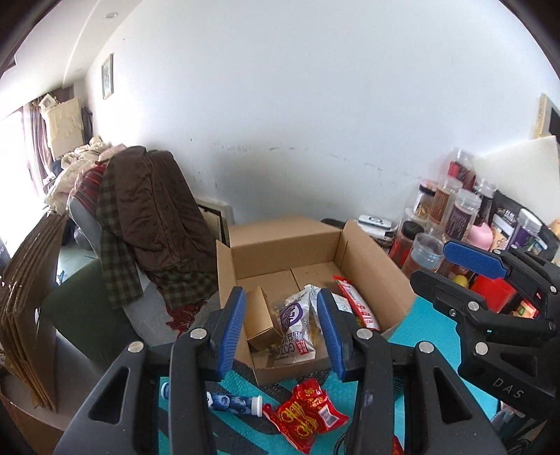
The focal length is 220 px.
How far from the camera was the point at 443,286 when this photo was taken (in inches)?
3.72

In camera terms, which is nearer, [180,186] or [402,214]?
[402,214]

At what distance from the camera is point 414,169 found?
46.3cm

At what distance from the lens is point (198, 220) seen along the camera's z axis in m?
0.838

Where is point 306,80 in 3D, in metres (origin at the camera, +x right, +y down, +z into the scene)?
(0.076, -0.440, 0.486)

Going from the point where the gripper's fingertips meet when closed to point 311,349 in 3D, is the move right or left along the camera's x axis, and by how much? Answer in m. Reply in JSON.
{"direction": "right", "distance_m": 0.041}

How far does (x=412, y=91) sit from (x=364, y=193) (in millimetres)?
326

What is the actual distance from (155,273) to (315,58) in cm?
86.3

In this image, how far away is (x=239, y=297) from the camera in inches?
4.13

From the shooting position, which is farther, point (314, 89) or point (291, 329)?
point (314, 89)

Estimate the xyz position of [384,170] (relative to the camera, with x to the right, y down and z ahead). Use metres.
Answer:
(0.286, -0.179, 0.514)

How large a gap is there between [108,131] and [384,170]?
2145 mm

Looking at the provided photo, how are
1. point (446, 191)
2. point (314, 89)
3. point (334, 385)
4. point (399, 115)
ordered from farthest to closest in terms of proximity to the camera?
point (314, 89) → point (399, 115) → point (446, 191) → point (334, 385)

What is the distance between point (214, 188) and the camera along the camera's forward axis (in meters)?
0.912

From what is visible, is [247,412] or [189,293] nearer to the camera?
[247,412]

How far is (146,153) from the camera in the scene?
2.149 ft

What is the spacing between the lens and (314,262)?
47.7 cm

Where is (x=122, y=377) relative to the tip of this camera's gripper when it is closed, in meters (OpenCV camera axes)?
(-0.057, 0.017, -0.081)

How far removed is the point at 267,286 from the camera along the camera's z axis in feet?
1.407

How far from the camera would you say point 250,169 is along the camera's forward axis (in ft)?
2.484

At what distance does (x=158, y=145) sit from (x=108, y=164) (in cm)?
54.2

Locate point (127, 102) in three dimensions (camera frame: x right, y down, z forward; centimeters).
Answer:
(-101.8, -90.5, 95.6)

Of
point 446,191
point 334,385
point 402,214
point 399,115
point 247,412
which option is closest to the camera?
point 247,412

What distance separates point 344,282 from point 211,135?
2.393 ft

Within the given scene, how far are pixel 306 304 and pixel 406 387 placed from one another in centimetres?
25.8

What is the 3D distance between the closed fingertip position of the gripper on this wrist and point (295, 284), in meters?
0.311

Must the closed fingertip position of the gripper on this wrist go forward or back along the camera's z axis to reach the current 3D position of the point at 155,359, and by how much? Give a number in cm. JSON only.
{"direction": "back", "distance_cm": 6.6}
